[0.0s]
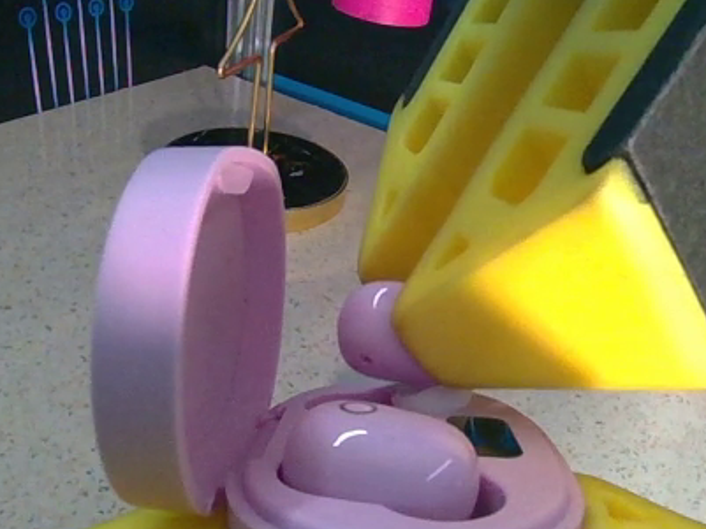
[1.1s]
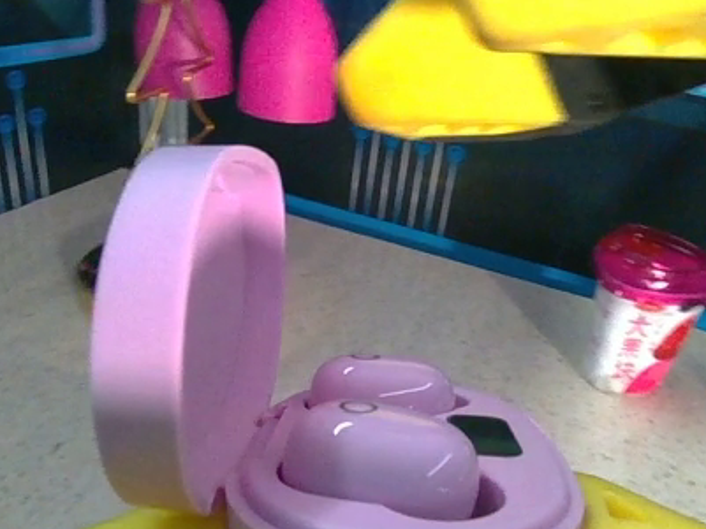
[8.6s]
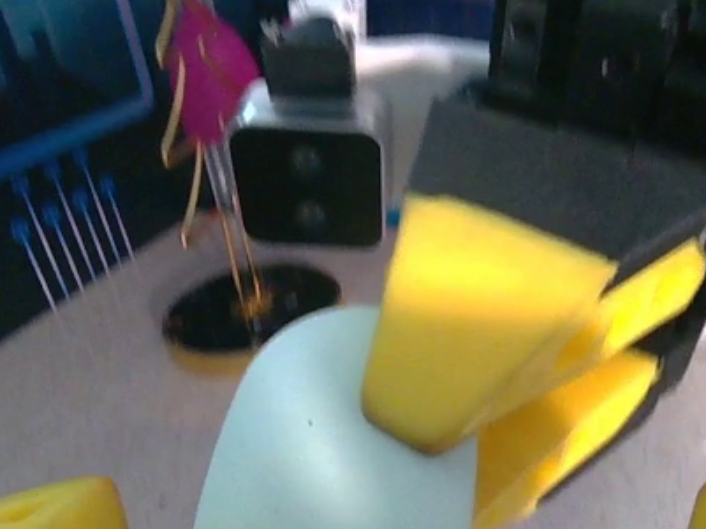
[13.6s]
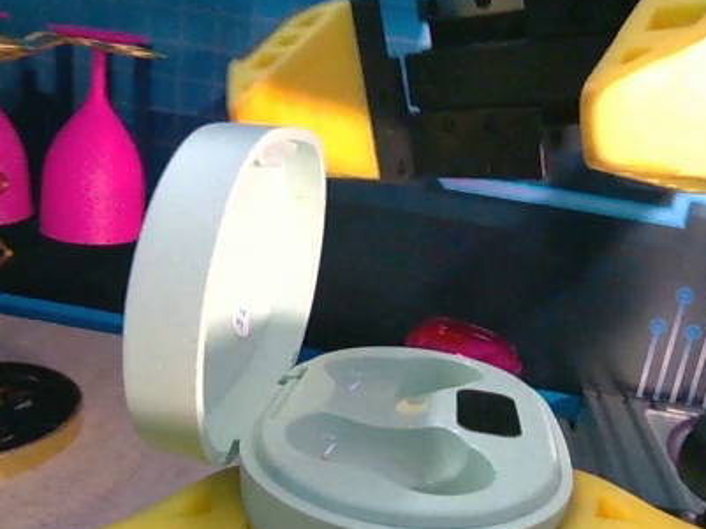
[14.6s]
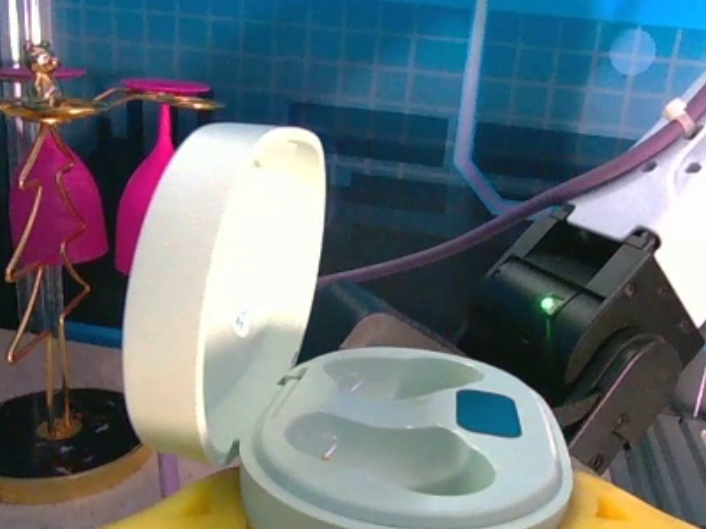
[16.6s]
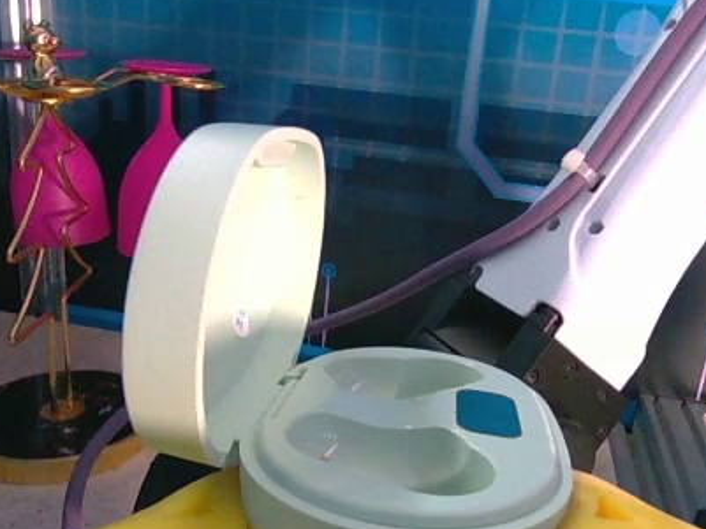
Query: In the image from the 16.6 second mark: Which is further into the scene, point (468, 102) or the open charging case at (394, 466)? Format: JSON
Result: {"result": "point (468, 102)"}
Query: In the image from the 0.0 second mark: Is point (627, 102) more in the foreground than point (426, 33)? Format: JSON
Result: {"result": true}
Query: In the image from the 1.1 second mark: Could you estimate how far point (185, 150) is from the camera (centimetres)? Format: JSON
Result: {"result_cm": 7.0}
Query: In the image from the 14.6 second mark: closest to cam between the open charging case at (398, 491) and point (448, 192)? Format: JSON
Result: {"result": "open charging case at (398, 491)"}
